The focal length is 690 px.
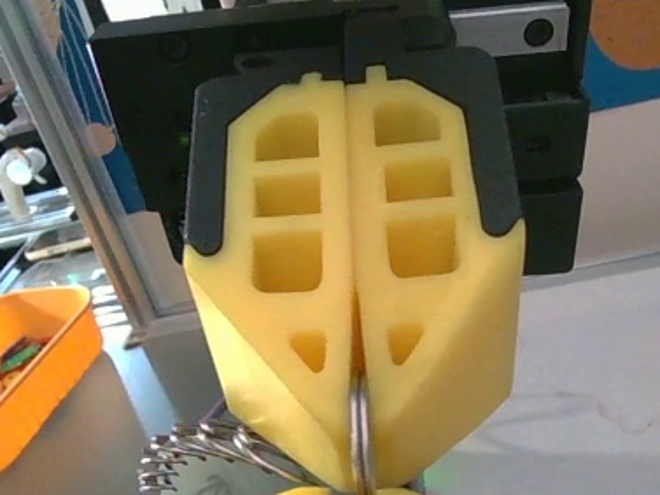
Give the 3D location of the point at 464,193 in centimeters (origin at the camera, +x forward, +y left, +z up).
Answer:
(10.3, -2.0, 0.8)

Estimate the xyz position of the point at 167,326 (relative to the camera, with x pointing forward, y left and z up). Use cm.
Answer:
(77.2, 18.2, -8.9)

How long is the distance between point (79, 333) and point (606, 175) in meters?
0.570

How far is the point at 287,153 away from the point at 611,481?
427 millimetres

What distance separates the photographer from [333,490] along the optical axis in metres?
0.102

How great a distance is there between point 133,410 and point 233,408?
583 mm

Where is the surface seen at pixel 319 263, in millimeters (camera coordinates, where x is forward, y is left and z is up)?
(103, 1, -2)

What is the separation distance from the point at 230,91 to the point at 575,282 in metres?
0.605

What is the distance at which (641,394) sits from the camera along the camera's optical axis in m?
0.514

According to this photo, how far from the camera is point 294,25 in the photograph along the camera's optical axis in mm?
133

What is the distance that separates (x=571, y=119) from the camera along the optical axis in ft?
0.480

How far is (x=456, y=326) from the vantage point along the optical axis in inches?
3.62

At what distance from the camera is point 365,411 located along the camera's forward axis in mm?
86

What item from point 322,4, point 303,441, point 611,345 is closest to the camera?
point 303,441

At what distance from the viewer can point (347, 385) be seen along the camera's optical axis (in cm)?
8.9

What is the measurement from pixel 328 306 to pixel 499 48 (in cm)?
8.0

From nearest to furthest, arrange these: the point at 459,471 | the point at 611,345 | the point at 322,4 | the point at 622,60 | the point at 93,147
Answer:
the point at 322,4
the point at 459,471
the point at 611,345
the point at 622,60
the point at 93,147

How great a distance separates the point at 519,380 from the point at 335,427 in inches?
20.02

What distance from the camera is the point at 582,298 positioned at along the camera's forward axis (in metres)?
0.640

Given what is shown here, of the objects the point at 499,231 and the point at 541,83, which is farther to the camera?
the point at 541,83

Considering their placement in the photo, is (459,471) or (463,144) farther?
(459,471)

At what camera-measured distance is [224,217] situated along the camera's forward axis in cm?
10.5

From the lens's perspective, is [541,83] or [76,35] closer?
[541,83]
